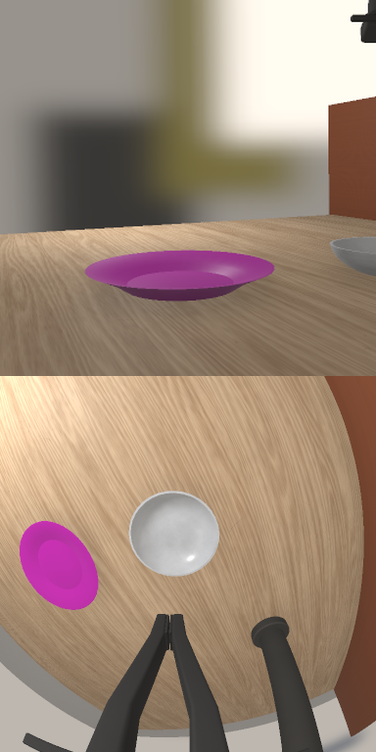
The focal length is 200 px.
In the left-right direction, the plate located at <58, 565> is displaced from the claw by 25 cm left.
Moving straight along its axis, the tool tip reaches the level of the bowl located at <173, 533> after 21 cm.
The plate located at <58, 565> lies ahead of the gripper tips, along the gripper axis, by 22 cm.
